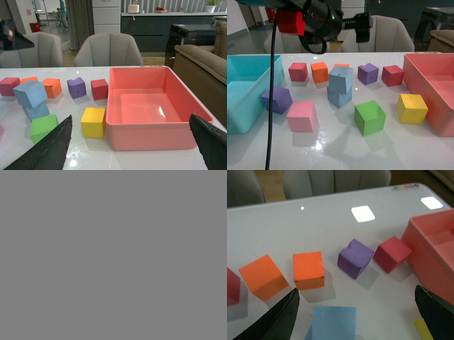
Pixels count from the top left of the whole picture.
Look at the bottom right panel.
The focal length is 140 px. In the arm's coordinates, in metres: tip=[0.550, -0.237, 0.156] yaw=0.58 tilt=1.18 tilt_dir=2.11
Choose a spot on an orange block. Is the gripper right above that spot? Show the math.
Orange block: at (309, 270)
Spot straight below the gripper: (336, 321)
Offset right in the picture ≈ -0.052 m
Offset up in the picture ≈ 0.103 m
Picture right, in the arm's axes = (cos(yaw), sin(yaw)) = (cos(0.58), sin(0.58)) = (0.836, 0.548)
Picture up, in the arm's axes = (-sin(yaw), cos(yaw)) = (-0.548, 0.836)
Move = offset right × picture right + offset up × picture up = -0.052 × (0.836, 0.548) + 0.103 × (-0.548, 0.836) = (-0.100, 0.058) m
New position = tip + move = (0.550, -0.237) + (-0.100, 0.058) = (0.450, -0.179) m
Length of the move = √((-0.100)² + 0.058²) = 0.116 m
Lined up (within 0.02 m)? 0.116 ≥ 0.02, so no
